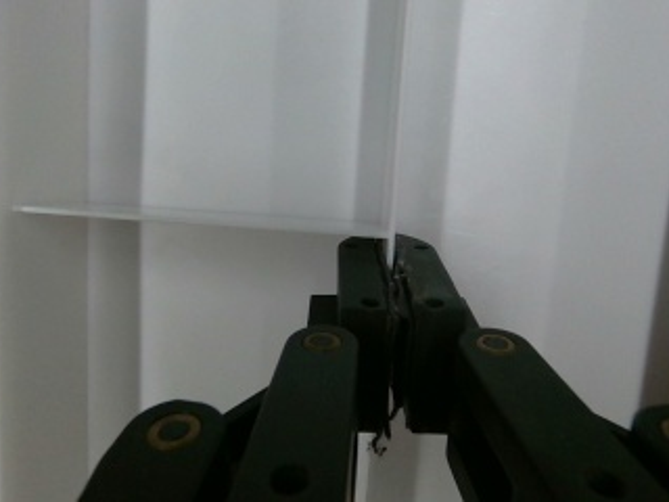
<question>The point at x=1, y=124 — depth?</question>
<answer>About 5.1 in.</answer>
<question>Camera distance of the point at x=364, y=53?</question>
<answer>5.5 in.</answer>
<question>Compared with the point at x=557, y=61, is the point at x=90, y=272 closer to the camera?</question>
<answer>no</answer>
<question>What's the range from the camera to the point at x=15, y=415?</question>
<answer>5.4 in, roughly.</answer>
<question>What depth would a depth sensor at the camera report for the point at x=584, y=189?</question>
<answer>I'd say 5.6 in.</answer>
<question>What distance is there between the point at x=364, y=53 and the point at x=1, y=124?</question>
<answer>Around 4.2 in.</answer>
